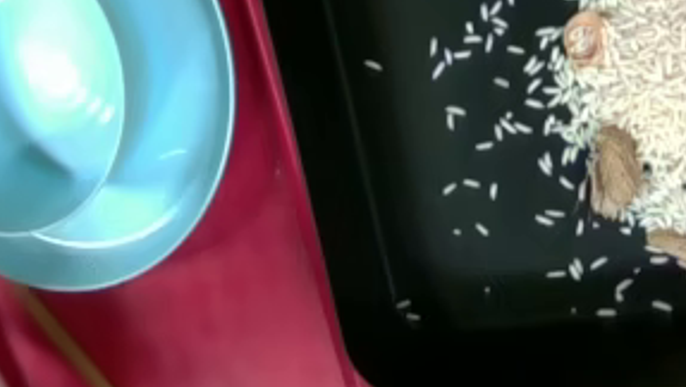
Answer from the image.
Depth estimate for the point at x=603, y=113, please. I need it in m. Maybe 0.273 m.
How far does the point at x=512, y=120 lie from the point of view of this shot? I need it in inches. The depth is 11.2 in.
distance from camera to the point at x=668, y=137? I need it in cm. 26.7 cm from the camera.
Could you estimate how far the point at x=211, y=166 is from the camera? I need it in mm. Estimated at 305 mm.
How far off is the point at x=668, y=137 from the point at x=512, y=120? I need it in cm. Just about 5.3 cm.
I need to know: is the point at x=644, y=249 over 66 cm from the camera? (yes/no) No.
